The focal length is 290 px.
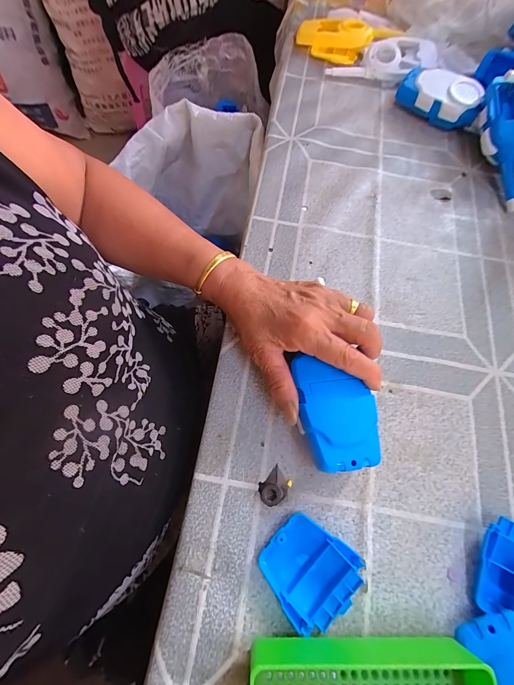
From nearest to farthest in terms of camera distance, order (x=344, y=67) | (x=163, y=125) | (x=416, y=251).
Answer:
(x=416, y=251), (x=344, y=67), (x=163, y=125)

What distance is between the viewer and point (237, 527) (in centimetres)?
22.2

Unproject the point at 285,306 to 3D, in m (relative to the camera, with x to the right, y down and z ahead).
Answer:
(0.023, -0.029, 0.229)

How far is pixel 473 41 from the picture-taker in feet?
1.198

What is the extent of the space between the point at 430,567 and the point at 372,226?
0.313 meters

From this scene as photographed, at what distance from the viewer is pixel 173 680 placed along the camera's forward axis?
0.193m

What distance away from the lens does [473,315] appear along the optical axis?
0.935 feet

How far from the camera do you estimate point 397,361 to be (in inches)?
10.70

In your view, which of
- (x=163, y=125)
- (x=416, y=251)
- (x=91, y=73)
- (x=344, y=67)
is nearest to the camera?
(x=416, y=251)

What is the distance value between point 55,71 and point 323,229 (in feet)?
4.356

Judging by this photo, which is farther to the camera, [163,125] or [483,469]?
[163,125]

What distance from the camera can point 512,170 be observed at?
0.326 meters

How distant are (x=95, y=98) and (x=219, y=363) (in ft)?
4.300

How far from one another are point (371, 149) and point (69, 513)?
1.465 feet

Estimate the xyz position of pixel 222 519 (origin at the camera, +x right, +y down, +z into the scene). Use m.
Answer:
(-0.026, 0.136, 0.224)

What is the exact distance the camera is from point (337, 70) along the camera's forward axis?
37.5 cm

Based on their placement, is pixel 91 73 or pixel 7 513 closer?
pixel 7 513

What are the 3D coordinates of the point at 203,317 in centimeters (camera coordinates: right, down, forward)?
(-7.4, -3.5, 40.3)

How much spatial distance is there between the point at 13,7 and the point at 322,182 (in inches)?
47.66

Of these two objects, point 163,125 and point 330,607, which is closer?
point 330,607

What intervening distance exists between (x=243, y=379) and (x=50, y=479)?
15.2 cm

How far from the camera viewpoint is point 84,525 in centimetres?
17.0

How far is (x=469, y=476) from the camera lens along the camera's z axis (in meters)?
0.238
